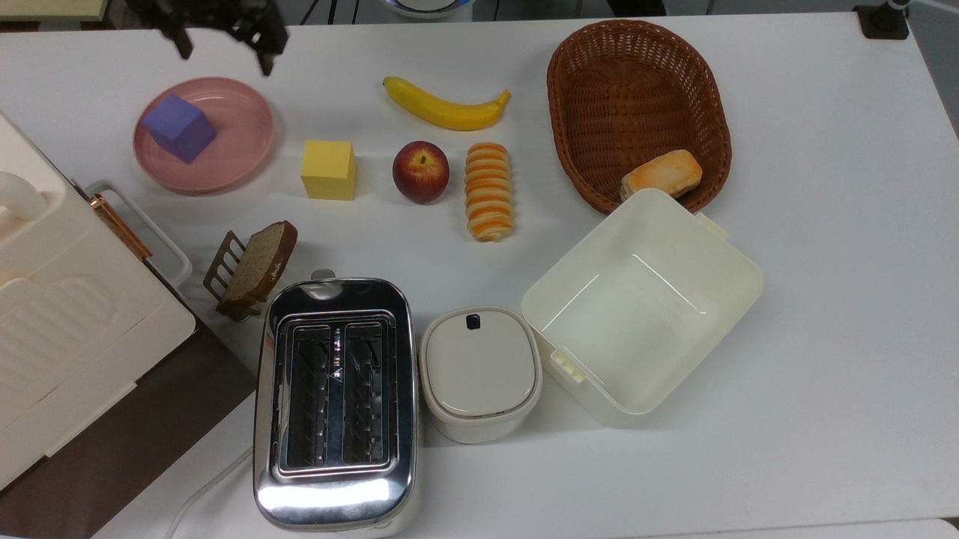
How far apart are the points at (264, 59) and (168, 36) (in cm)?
9.9
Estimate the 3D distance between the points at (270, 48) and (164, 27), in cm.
11.2
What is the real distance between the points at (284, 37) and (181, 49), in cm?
12.2
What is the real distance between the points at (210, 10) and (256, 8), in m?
0.05
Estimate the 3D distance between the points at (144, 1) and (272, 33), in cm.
12.9
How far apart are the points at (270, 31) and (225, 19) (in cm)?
4.4
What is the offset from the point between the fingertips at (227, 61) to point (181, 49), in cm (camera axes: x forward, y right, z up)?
-1.9, -4.2, 0.7
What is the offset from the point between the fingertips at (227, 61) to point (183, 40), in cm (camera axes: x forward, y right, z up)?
-1.8, -4.0, 1.7
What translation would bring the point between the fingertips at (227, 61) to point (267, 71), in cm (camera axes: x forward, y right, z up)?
-0.9, 4.8, -1.4
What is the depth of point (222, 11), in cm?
65.3
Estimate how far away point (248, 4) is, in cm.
65.0
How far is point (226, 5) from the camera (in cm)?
64.5
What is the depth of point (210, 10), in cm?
65.2
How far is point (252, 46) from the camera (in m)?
0.69
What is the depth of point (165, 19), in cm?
69.7
